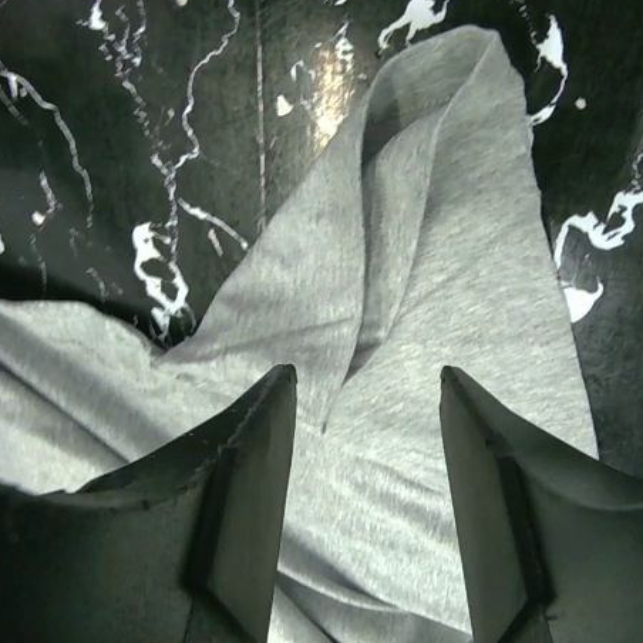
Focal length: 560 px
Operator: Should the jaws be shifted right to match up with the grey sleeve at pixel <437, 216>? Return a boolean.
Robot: true
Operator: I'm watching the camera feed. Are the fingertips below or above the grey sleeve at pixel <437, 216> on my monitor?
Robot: In the shot, the fingertips are below the grey sleeve at pixel <437, 216>.
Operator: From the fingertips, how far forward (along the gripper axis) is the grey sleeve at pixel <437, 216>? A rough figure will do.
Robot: About 7 centimetres, forward only.
